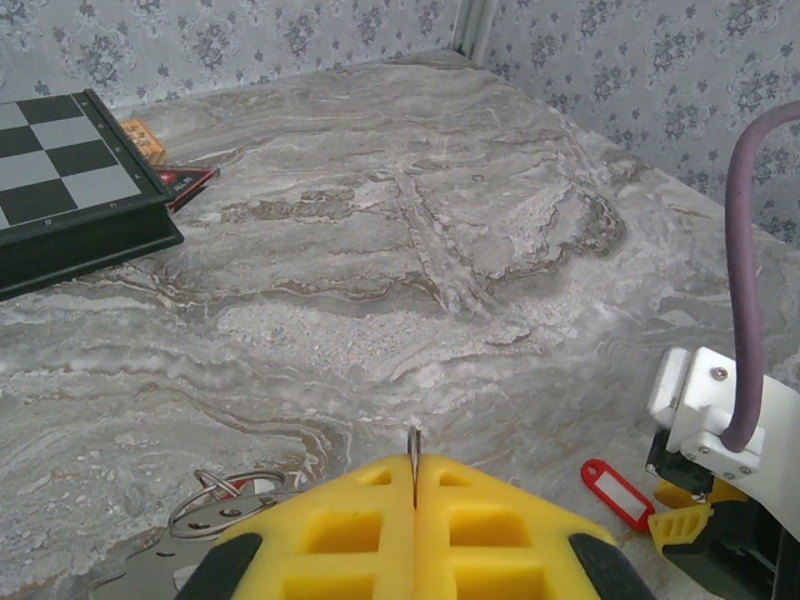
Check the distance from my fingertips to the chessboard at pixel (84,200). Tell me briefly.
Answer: Around 13.6 in, I'd say.
